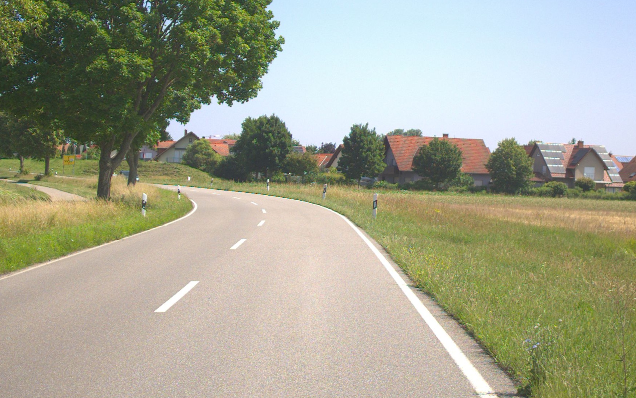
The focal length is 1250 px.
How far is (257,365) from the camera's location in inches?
394

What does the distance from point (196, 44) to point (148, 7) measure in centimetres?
218

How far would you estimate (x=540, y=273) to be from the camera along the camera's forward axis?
60.9 feet

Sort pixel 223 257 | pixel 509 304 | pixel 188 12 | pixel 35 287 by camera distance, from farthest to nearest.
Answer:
pixel 188 12, pixel 223 257, pixel 35 287, pixel 509 304

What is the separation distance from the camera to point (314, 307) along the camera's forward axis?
1427cm

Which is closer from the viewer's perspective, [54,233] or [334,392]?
[334,392]

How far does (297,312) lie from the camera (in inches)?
544

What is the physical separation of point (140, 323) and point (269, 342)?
6.05ft

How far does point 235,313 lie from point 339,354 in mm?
3243

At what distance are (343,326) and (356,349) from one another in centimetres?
172

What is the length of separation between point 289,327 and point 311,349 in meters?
1.63

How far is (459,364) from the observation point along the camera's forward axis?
10.1 metres

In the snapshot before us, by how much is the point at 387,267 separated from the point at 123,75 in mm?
25846

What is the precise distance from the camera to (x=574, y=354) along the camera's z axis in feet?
30.6

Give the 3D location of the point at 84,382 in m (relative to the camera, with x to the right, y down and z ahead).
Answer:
(-1.72, 1.34, 9.20)

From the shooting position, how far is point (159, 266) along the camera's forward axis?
808 inches

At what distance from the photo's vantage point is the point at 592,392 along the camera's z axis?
298 inches

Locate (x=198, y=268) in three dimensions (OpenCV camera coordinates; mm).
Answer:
(-1896, 1098, 19801)

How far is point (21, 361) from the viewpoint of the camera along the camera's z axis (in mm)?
10230

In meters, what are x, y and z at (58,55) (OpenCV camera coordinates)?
(-10.68, -5.84, 51.27)

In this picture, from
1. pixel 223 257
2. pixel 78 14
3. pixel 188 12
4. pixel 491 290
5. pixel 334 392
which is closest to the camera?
pixel 334 392

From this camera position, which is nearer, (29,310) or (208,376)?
(208,376)

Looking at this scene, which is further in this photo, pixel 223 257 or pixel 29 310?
pixel 223 257
